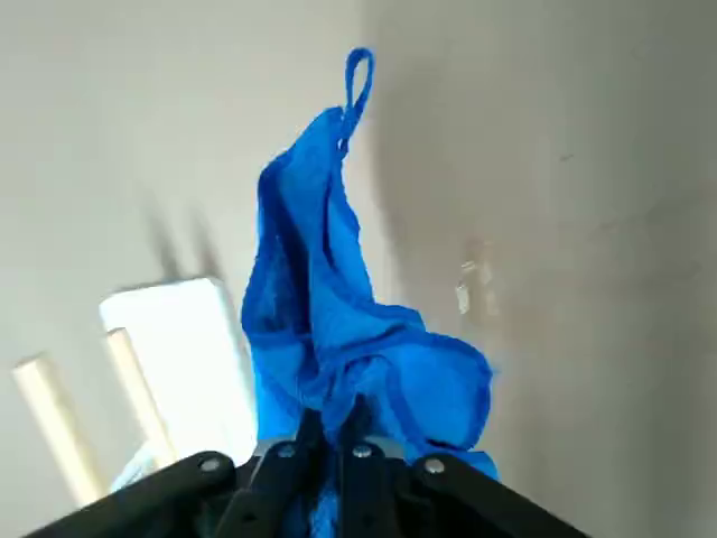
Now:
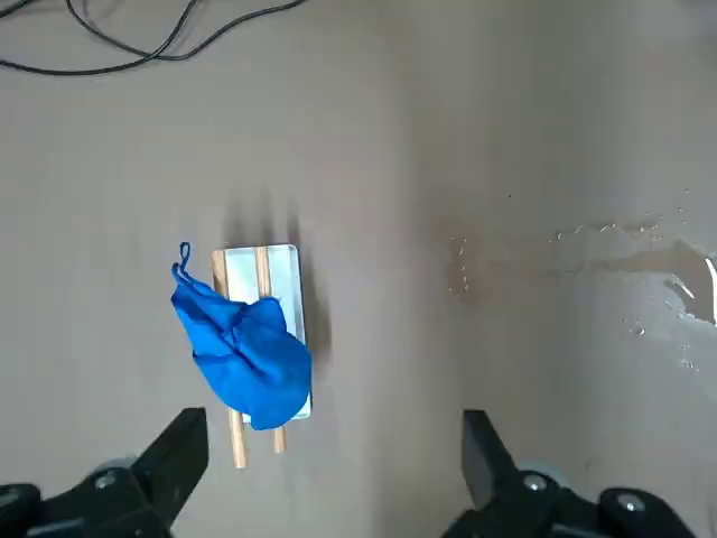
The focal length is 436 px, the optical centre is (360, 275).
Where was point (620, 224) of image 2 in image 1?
out of view
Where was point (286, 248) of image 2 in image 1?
[205, 282]
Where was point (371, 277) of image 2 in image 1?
hidden
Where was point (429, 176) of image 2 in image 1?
[426, 133]
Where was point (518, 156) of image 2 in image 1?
[592, 74]
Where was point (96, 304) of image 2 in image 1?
out of view
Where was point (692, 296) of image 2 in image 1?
out of view
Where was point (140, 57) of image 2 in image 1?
out of view
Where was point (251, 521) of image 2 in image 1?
out of view
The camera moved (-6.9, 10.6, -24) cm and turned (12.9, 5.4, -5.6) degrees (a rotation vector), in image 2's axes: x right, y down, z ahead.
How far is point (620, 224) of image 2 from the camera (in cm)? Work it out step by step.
Match in image 1: out of view, so can't triangulate
Depth by eye ~ 58.8 cm
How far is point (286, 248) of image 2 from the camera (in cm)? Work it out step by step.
Match in image 1: (205, 282)
Lens distortion: small
Corrected for the turn = (205, 282) rotated by (-12.9, -5.4, 5.6) degrees = (147, 366)
Shift in x = 147 - 286 = -139 px
Pixels from centre = 147 - 360 = -213 px
Depth = (focal length * move right - pixels from centre * move ahead) / shift = (436 * (-6.9) - (-213) * (-24)) / (-139) = (-3008.4 - 5112) / (-139) = -8120.4 / (-139) = 58.4 cm
